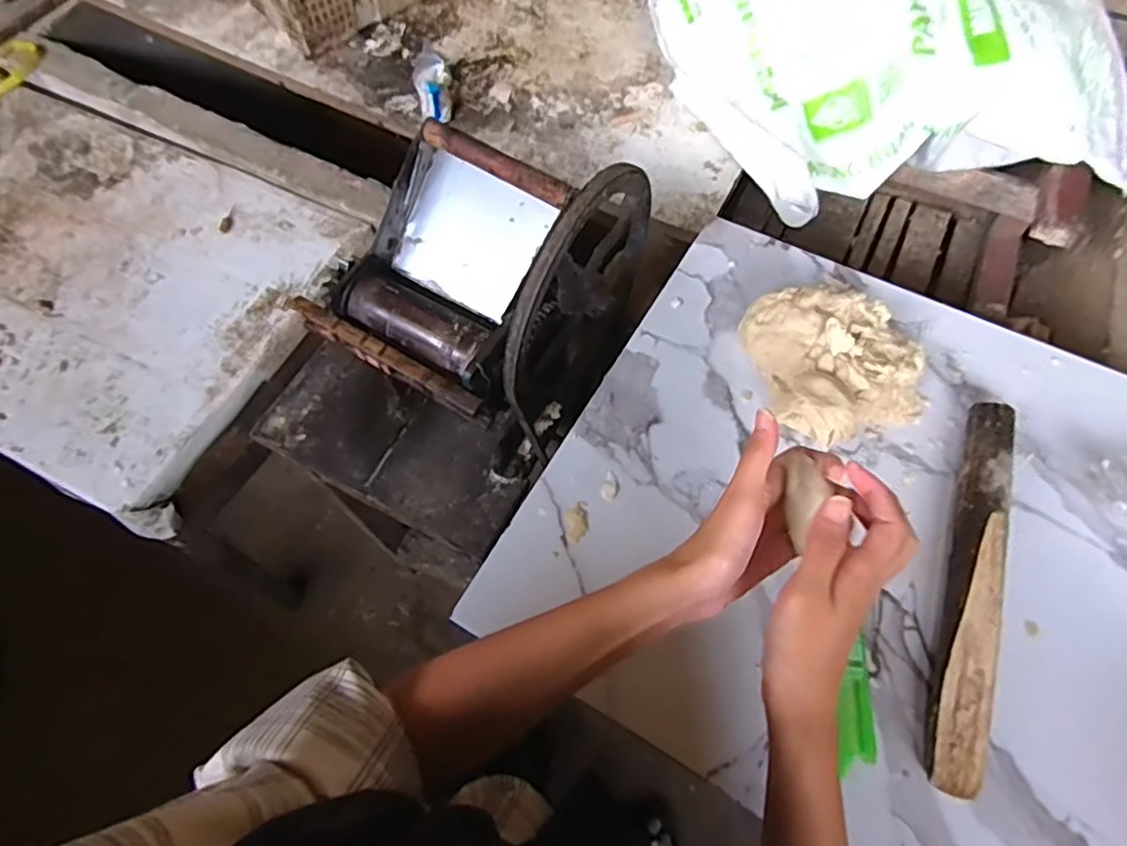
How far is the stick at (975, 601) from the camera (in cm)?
49.0
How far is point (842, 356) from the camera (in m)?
0.540
